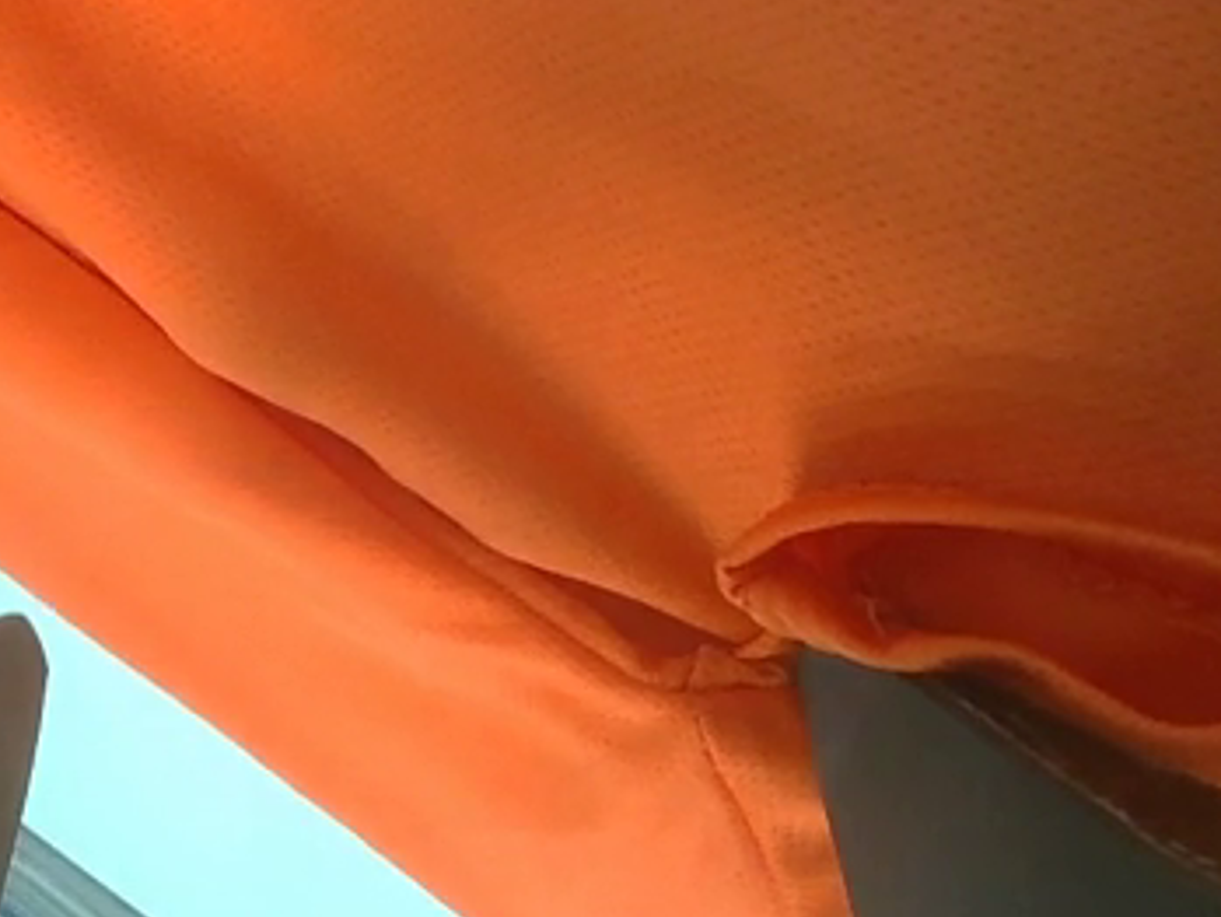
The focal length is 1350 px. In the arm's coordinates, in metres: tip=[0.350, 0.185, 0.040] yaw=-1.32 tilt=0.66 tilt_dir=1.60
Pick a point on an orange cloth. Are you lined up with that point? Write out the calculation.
Orange cloth: at (631, 106)
Where the gripper would land if it went straight down: (494, 545)
Offset right in the image ~ 0.009 m
Offset up in the image ~ 0.055 m
Image right, in the arm's axes = (cos(yaw), sin(yaw)) = (cos(-1.32), sin(-1.32)) = (0.248, -0.969)
Image up, in the arm's axes = (-sin(yaw), cos(yaw)) = (0.969, 0.248)
Move = offset right * image right + offset up * image up = 0.009 * (0.248, -0.969) + 0.055 * (0.969, 0.248) = (0.056, 0.005) m
Target = tip + move = (0.350, 0.185) + (0.056, 0.005) = (0.406, 0.190) m
Distance to move = sqrt(0.056**2 + 0.005**2) = 0.056 m
Lined up (within 0.02 m)? 0.056 >= 0.02, so no
